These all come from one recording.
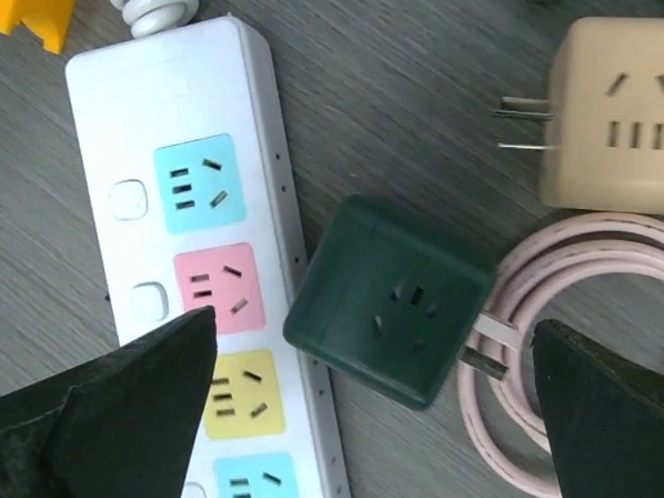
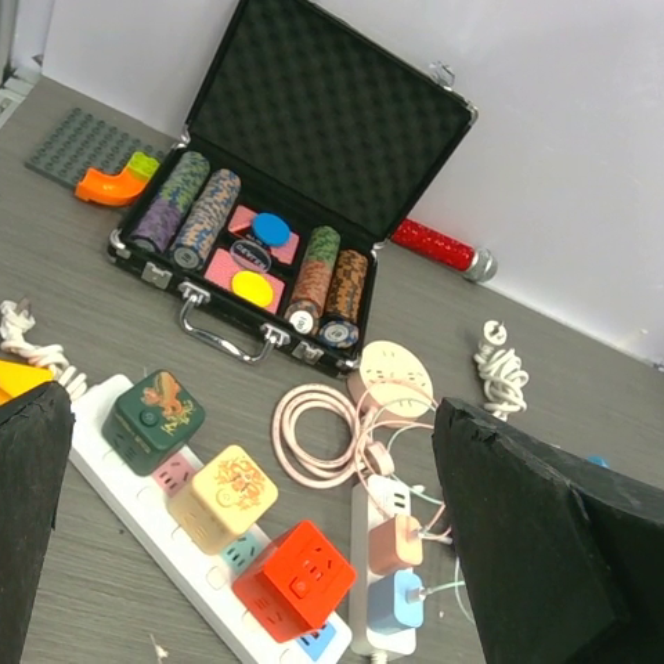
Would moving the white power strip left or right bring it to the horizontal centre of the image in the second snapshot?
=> right
